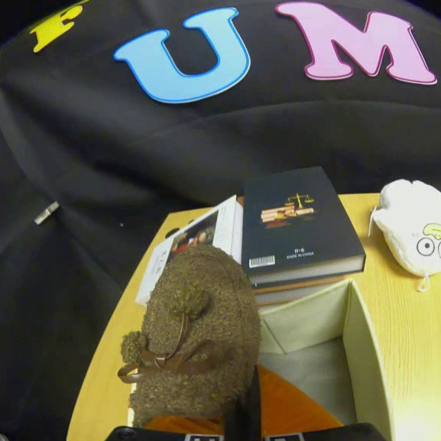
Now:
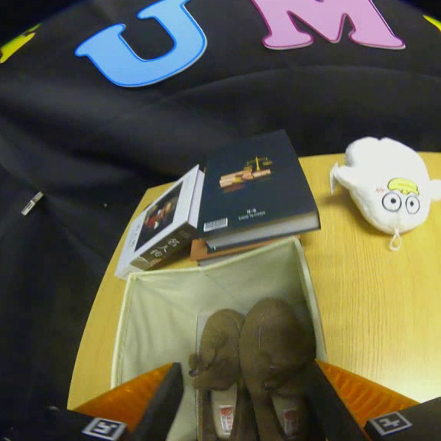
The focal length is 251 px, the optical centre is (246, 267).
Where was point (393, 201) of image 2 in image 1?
[427, 246]
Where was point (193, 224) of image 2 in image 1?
[237, 259]
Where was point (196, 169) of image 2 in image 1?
[233, 200]
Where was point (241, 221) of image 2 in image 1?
[288, 260]
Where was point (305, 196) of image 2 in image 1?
[352, 240]
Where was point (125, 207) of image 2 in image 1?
[143, 230]
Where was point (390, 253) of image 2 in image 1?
[419, 294]
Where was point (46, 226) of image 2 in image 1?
[58, 239]
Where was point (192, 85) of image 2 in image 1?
[230, 109]
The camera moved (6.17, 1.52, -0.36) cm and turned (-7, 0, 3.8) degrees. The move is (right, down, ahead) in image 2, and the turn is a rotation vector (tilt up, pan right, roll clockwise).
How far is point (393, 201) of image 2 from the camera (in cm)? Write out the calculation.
In image 1: (427, 246)
Lens distortion: too large to triangulate
Depth ≈ 31.1 cm
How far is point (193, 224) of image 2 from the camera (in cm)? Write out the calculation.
In image 1: (237, 259)
Lens distortion: too large to triangulate
Depth ≈ 36.8 cm
